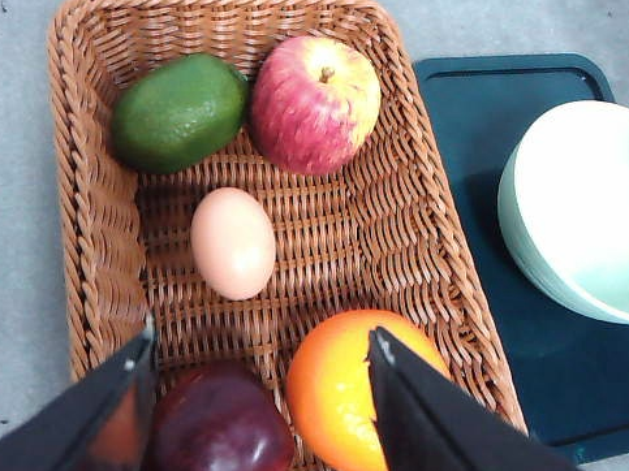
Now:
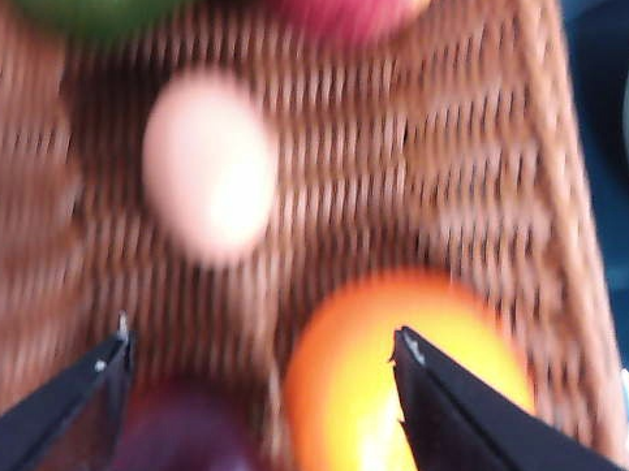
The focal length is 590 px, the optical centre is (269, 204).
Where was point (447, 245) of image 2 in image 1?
[390, 296]
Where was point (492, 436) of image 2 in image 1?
on the gripper
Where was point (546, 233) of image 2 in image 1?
[449, 282]
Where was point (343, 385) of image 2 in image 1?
[325, 368]
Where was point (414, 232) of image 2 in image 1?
[368, 296]
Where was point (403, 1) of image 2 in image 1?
[347, 143]
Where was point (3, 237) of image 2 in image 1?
[109, 278]
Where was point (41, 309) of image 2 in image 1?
[125, 330]
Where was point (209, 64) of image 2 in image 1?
[228, 187]
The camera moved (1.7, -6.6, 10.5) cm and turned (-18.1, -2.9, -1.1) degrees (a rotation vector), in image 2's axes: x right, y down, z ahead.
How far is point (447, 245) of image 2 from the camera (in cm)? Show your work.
In image 1: (390, 296)
Lens distortion: small
With the camera's turn undone = (390, 296) rotated by (18.1, 2.9, 1.1) degrees = (422, 111)
Parallax in y = 111 - 245 = -134 px
Pixels from centre = 111 - 204 = -93 px
Depth = (focal length * move down - pixels from centre * move ahead) / parallax = (590 * (-6.6) - (-93) * 10.5) / (-134) = (-3894 - (-976.5)) / (-134) = -2917.5 / (-134) = 21.8 cm
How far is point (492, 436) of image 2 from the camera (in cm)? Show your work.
In image 1: it moves with the camera, so can't triangulate
Estimated depth ≈ 8.5 cm
